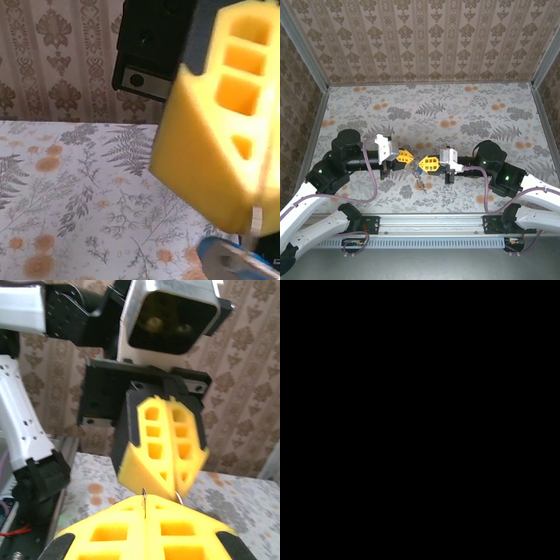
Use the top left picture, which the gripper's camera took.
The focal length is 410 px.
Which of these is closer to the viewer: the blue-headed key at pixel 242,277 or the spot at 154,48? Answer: I'd say the blue-headed key at pixel 242,277.
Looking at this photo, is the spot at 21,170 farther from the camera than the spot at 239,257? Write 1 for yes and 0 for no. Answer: 1
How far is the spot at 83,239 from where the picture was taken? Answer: Roughly 539 mm.
